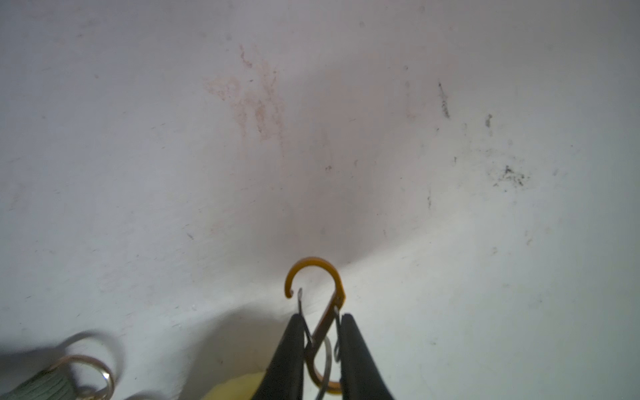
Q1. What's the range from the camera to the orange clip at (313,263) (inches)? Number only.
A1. 5.2

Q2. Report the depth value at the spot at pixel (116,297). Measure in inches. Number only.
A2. 4.6

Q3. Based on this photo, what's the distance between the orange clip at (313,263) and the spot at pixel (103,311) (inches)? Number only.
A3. 4.4

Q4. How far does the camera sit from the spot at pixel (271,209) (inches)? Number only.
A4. 5.0

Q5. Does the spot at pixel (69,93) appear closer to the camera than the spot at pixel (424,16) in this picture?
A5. yep

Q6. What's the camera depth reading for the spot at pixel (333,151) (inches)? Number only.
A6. 5.2

